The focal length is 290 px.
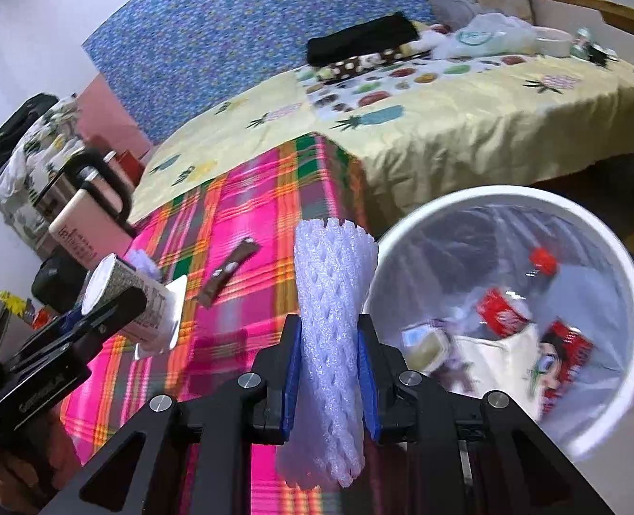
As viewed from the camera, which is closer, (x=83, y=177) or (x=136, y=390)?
(x=136, y=390)

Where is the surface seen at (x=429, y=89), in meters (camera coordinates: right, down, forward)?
(0.276, -0.412, 0.595)

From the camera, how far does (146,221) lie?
1.724ft

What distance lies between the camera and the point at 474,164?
1.607 feet

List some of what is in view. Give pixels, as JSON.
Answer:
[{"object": "white foam net sleeve", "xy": [329, 317]}]

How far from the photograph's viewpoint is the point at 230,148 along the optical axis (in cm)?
80.9

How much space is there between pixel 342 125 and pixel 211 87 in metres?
0.979

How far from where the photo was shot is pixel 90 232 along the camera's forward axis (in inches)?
16.55

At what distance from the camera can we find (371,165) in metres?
0.511

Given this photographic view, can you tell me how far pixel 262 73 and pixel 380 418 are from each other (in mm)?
1466

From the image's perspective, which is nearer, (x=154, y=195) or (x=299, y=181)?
(x=299, y=181)

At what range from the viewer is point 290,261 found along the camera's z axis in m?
0.284

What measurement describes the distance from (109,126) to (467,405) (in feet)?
5.880

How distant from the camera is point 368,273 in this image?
13.1 cm

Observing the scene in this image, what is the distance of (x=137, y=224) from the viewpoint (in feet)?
1.776

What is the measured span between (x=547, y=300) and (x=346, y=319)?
0.249 meters

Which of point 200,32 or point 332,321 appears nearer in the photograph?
point 332,321

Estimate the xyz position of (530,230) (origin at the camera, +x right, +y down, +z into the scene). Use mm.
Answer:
(206, -25, 226)
